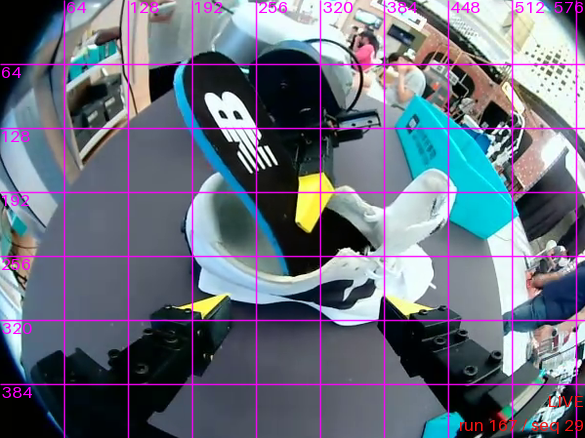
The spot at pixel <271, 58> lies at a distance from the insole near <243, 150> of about ten centimetres.
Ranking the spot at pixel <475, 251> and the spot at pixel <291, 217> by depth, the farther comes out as the spot at pixel <475, 251>.
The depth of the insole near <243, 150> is ten centimetres.
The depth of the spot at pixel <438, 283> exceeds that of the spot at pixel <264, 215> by seventeen centimetres.
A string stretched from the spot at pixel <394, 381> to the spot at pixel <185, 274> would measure twenty-eight centimetres.
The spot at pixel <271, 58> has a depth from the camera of thirteen centimetres.
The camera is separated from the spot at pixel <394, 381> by seventeen centimetres.
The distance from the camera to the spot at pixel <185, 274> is nineteen centimetres.
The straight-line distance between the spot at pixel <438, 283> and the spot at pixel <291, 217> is thirty centimetres.
